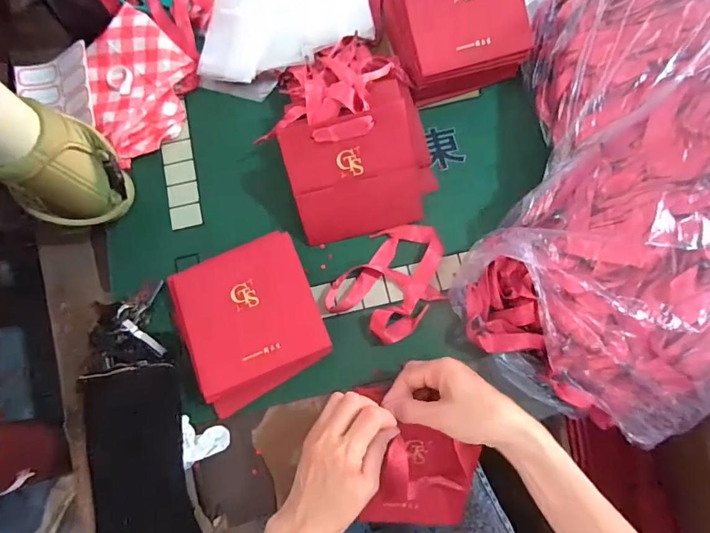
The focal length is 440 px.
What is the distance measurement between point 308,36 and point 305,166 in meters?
0.225

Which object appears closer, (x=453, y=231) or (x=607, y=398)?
(x=607, y=398)

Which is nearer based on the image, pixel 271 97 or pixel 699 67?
pixel 699 67

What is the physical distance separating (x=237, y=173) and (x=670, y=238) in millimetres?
483

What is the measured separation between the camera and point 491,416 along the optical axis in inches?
14.40

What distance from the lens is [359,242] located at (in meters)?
0.528

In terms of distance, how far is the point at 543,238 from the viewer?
417mm

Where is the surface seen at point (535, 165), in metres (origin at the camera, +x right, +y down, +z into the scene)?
(0.222, -0.123, 0.539)

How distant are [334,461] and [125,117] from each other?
19.09 inches

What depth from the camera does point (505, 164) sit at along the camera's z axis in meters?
0.548

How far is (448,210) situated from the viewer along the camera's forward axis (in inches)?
21.12

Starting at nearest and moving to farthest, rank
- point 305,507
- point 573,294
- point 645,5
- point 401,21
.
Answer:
point 305,507
point 573,294
point 645,5
point 401,21

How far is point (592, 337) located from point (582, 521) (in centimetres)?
15.2

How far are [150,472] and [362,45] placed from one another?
0.561 metres

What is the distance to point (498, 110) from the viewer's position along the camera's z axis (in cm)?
56.6

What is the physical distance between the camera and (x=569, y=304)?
0.399 meters

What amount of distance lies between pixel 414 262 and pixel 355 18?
13.42 inches

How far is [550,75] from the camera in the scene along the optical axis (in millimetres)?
526

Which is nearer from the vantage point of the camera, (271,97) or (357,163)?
(357,163)

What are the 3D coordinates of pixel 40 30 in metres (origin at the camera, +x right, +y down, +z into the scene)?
(-0.455, -0.341, 0.630)

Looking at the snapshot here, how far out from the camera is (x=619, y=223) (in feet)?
1.375

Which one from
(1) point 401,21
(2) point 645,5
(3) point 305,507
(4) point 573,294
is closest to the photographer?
(3) point 305,507

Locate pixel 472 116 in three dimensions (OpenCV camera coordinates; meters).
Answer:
(0.152, -0.195, 0.570)
